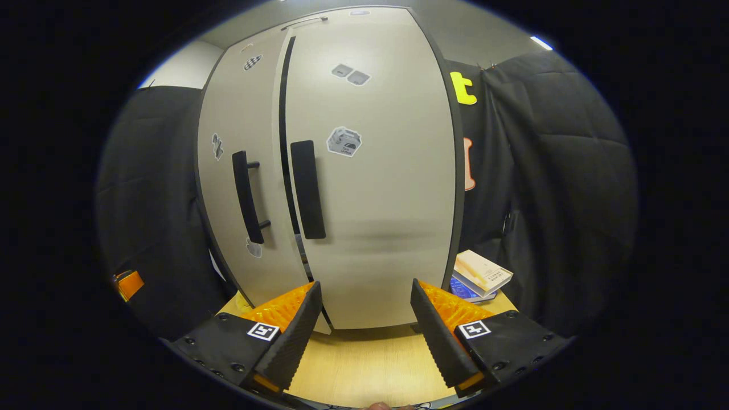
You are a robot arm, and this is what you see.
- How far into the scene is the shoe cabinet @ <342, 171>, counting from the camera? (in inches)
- 9 inches
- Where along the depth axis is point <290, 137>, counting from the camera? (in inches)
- 8 inches
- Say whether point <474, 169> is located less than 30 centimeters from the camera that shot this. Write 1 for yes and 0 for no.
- 0
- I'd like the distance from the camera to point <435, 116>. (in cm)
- 21 centimeters
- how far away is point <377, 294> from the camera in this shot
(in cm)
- 30 centimeters
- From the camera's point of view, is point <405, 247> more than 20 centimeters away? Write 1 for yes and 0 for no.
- 1
